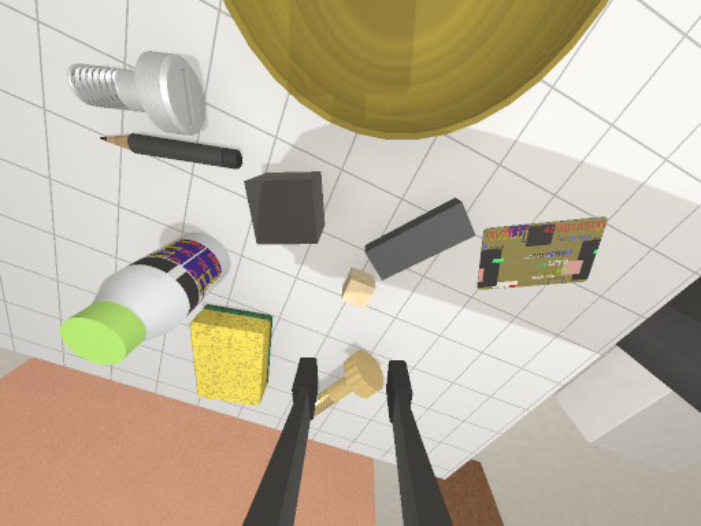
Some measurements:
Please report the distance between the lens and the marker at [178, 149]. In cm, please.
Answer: 16.0 centimetres
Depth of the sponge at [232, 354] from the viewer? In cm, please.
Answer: 21.6 centimetres
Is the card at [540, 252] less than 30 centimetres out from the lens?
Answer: yes
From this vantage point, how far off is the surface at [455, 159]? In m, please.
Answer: 0.169 metres
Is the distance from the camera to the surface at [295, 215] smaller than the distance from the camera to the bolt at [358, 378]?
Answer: yes
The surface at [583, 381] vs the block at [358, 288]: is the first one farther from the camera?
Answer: yes
